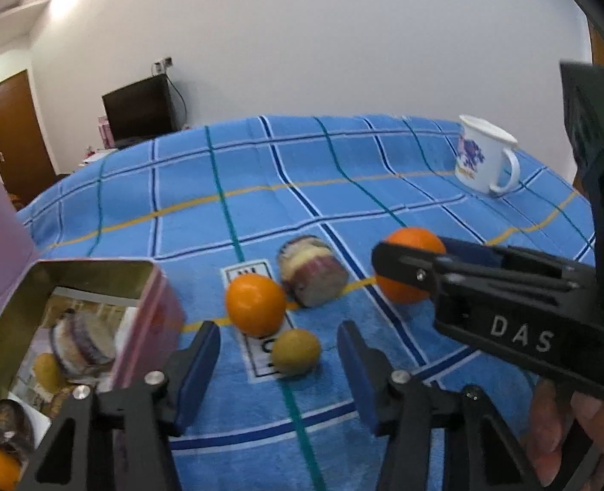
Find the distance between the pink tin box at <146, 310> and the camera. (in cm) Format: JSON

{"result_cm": 11.4}

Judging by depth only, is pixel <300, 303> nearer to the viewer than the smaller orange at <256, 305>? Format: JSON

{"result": false}

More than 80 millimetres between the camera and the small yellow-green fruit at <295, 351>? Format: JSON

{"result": true}

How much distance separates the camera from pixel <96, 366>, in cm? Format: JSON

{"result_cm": 10.6}

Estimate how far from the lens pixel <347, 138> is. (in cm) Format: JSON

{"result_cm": 34.0}

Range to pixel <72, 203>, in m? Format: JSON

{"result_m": 0.244}

